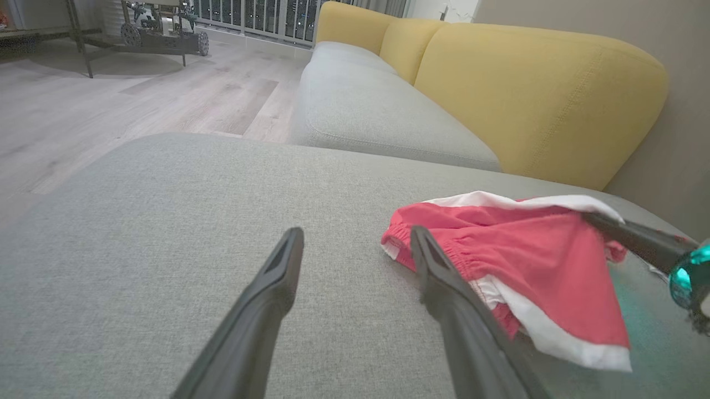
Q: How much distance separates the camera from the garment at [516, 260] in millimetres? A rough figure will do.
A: 204 millimeters
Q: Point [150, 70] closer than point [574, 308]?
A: no
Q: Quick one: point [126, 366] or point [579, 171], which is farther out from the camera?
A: point [579, 171]
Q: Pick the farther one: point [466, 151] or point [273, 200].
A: point [466, 151]
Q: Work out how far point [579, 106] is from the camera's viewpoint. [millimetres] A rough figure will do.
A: 591 millimeters
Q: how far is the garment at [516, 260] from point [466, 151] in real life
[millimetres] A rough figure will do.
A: 534 millimeters
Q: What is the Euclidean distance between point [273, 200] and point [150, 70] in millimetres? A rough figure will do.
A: 2000 millimeters
